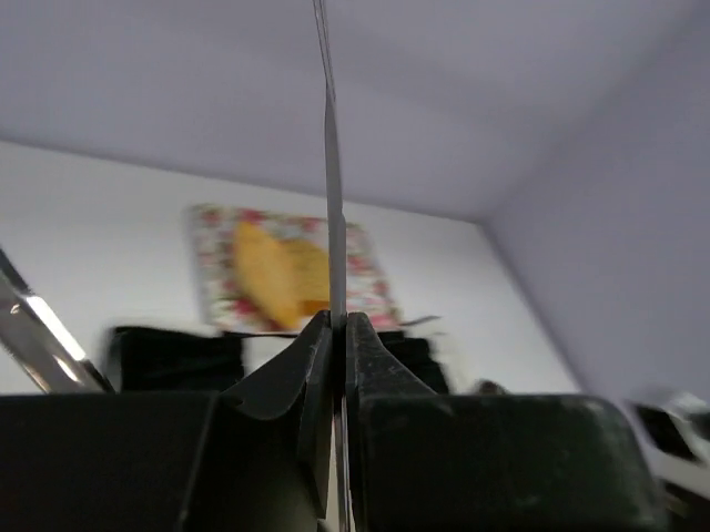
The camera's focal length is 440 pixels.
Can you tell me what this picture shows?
A blurry view past dark gripper fingers shows a white surface holding a flower-patterned tray with yellowish-orange items on it, along with some black objects, against pale lilac surroundings.
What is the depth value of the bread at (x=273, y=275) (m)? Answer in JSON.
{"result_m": 0.543}
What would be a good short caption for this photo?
Gripper facing a floral tray
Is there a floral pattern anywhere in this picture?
Yes, the tray on the white surface has a floral pattern.
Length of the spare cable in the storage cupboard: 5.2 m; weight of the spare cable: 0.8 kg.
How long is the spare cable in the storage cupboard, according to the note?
5.2 m
